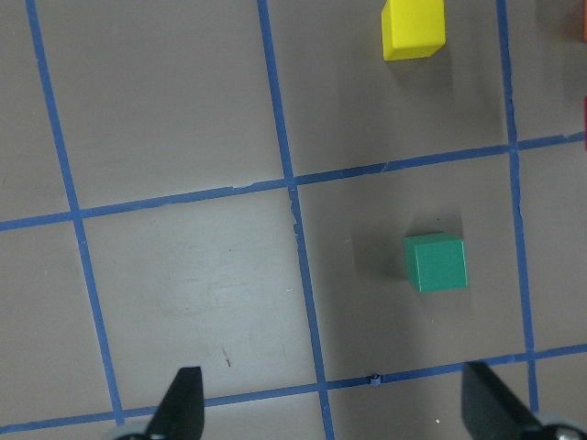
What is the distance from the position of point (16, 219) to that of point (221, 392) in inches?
11.77

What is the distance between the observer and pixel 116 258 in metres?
0.472

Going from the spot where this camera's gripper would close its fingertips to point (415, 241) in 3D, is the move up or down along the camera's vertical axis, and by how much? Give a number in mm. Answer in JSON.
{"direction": "up", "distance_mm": 37}

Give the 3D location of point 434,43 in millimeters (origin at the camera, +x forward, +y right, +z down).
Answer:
(397, 129, -167)

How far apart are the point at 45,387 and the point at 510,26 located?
0.649 meters

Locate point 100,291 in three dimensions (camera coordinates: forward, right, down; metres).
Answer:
(0.476, -0.219, 0.078)

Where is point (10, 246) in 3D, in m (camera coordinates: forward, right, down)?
(0.470, -0.316, 0.027)

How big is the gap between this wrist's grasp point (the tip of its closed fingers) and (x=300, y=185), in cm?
31.6

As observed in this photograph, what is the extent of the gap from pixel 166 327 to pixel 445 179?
350 millimetres

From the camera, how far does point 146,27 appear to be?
17.39 inches

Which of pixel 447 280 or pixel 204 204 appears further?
pixel 204 204

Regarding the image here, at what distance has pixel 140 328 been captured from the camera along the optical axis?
1.580 feet

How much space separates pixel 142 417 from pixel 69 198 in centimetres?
26.5

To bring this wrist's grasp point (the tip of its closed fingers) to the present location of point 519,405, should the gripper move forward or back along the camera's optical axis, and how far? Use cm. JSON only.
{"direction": "back", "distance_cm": 4.6}

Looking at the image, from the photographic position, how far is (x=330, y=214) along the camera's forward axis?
0.464 metres

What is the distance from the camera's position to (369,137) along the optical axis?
45.4 centimetres

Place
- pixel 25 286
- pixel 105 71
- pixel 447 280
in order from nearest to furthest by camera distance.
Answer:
pixel 447 280 < pixel 105 71 < pixel 25 286

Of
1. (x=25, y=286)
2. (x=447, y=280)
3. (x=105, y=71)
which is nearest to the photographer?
(x=447, y=280)

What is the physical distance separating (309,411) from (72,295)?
29.9cm

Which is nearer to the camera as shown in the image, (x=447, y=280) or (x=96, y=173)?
(x=447, y=280)

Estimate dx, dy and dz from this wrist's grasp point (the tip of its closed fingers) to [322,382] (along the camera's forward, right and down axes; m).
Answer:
(0.328, 0.018, 0.127)

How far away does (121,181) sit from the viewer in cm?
46.1

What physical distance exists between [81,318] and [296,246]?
257mm

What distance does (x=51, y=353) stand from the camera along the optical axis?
48.6 centimetres

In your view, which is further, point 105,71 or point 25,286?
point 25,286

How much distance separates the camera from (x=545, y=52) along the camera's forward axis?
0.442 m

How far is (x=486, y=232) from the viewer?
46.6 cm
